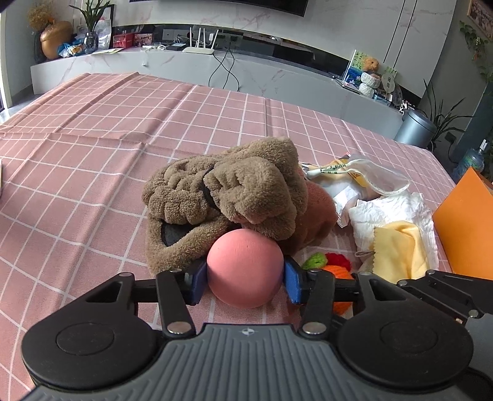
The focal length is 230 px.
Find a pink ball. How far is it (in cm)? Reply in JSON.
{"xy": [245, 262], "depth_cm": 12.3}
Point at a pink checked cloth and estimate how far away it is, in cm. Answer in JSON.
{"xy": [79, 153], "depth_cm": 23.8}
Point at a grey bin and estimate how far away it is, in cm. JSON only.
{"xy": [416, 130], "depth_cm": 118.8}
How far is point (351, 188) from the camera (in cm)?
25.6
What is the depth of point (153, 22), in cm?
116.7
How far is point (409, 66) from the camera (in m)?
1.226
